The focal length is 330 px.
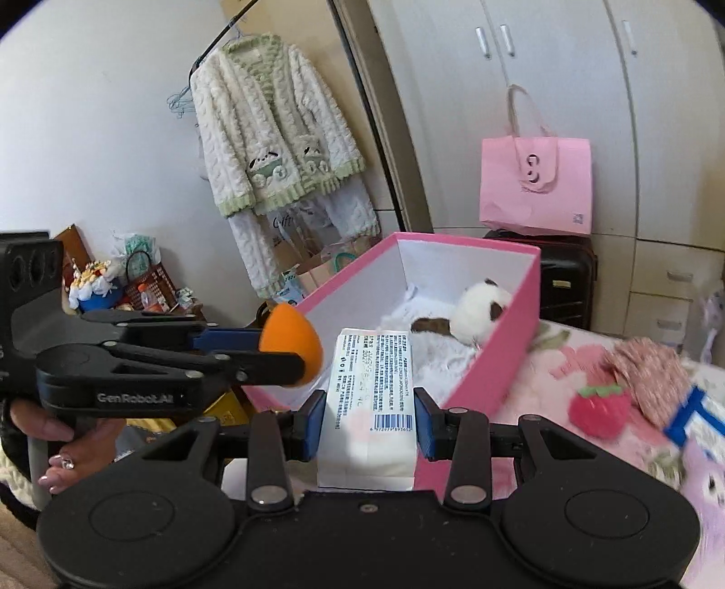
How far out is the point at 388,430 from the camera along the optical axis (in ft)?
0.398

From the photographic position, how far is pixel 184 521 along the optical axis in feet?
0.146

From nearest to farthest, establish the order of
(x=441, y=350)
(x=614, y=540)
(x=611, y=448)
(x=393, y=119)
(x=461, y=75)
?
(x=614, y=540)
(x=611, y=448)
(x=441, y=350)
(x=461, y=75)
(x=393, y=119)

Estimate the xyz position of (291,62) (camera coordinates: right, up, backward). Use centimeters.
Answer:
(-27.3, 92.7, -92.8)

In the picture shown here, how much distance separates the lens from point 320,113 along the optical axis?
1.035 m

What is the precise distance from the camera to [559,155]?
0.683 meters

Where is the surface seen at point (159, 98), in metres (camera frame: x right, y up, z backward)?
(-0.951, 1.017, -1.070)

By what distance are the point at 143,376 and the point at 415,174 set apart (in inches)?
50.50

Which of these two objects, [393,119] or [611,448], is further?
[393,119]

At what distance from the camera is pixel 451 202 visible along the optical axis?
3.443ft

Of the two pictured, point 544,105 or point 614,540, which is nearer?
point 614,540

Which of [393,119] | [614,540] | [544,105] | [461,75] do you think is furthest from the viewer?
[393,119]

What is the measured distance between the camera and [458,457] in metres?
0.071

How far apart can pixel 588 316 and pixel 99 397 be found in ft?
3.377

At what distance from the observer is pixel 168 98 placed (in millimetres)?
1019

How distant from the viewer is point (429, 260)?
1.446ft

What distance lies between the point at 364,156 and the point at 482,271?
1018mm

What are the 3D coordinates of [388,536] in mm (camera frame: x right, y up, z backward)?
(3, -36, -48)

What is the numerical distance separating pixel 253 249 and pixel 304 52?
86.3 cm

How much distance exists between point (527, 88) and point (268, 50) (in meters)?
0.861

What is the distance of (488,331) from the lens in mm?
339

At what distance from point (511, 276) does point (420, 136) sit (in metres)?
0.800

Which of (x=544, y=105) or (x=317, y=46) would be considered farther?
(x=317, y=46)
